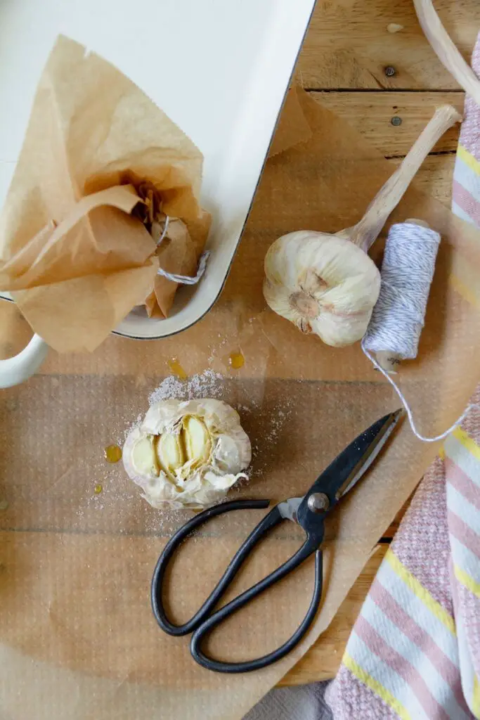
How far is the black scissors from where the picture was taken? [inches] Tell me briefly.
Somewhere near 18.5 inches.

How long is the black scissors please? [inches] Tell me briefly.
6.5 inches end to end.

What is the real-world size of the whole garlic bulb seen at (341, 259) at its longest? [inches] Tell me briefly.
Looks like 5.3 inches.

How far does the black scissors seen at (280, 511) sit from the whole garlic bulb seen at (341, 259)? [inches] Tell me briefly.
Estimated: 5.3 inches.

